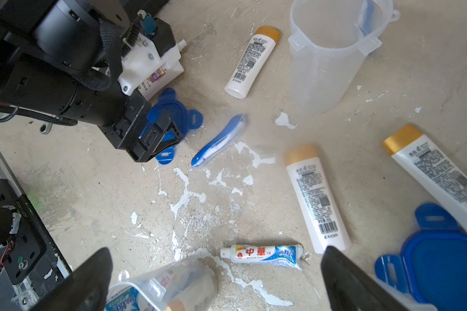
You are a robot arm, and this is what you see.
Which direction, left or right, aligns the end effector with the toothpaste tube @ (282, 256)?

right

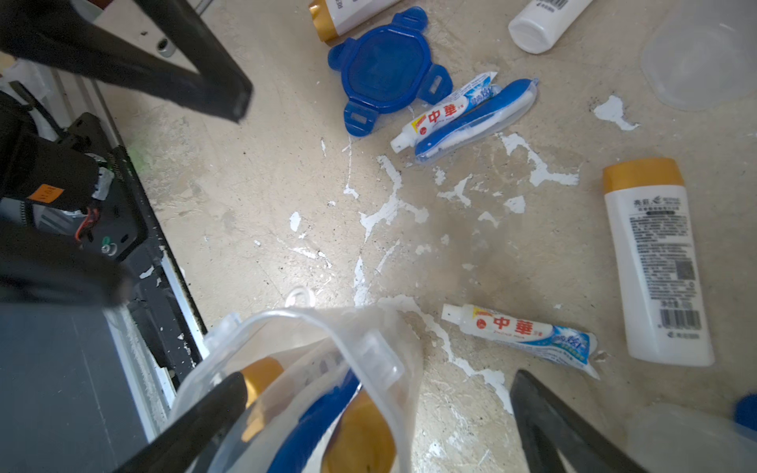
Which direction, left or right, aligns the end effector with the toothpaste tube @ (564, 345)?

right

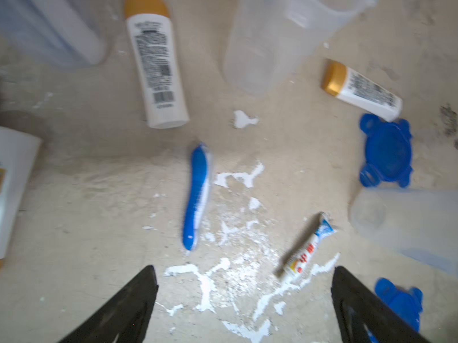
Which direction, left or right, aligns the end effector with the toothpaste tube @ (294, 267)?

right

